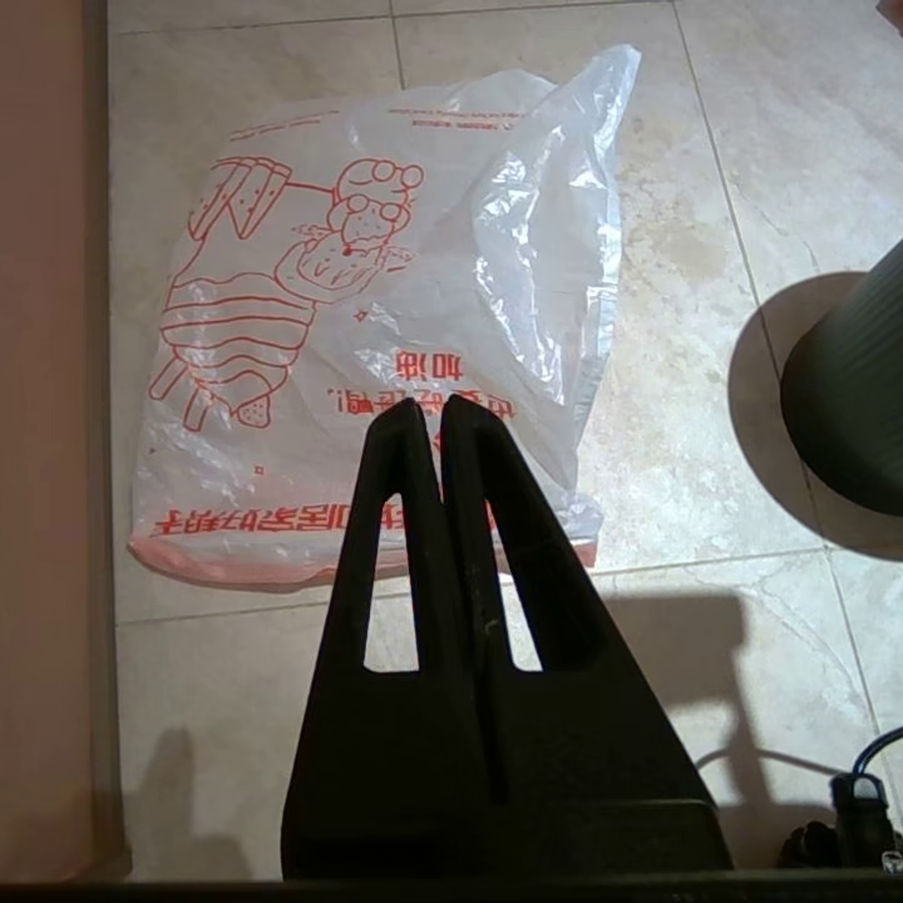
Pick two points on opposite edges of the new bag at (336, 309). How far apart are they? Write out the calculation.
Actual span ≈ 36.9 cm
Edge pixels: (165, 295), (613, 332)
Apparent span = √((613 - 165)² + (332 - 295)²) = 450 px
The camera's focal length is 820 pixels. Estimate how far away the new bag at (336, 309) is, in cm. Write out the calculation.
Distance from the camera = focal length × actual span / apparent span = 820 × 36.9 / 450 = 67.2 cm
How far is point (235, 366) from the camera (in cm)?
66.8
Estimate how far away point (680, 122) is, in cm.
86.9
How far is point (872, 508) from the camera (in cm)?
73.0
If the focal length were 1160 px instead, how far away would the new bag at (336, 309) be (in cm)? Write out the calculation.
Distance from the camera = focal length × actual span / apparent span = 1160 × 36.9 / 450 = 95.1 cm
